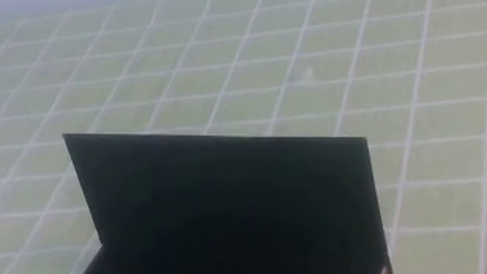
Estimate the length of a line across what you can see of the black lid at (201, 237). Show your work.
Real size: about 15.2 cm
Endpoints: (97, 229), (386, 253)
Size in the image = sqrt((386 - 97)^2 + (253 - 229)^2) = 290 px
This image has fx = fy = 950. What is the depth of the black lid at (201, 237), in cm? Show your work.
Depth = focal length * real size / size in the image = 950 * 15.2 / 290 = 49.8 cm
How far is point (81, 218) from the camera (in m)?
0.649
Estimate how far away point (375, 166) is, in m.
0.600
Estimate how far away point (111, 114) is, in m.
0.752
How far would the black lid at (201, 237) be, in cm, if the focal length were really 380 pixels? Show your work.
Depth = focal length * real size / size in the image = 380 * 15.2 / 290 = 19.9 cm
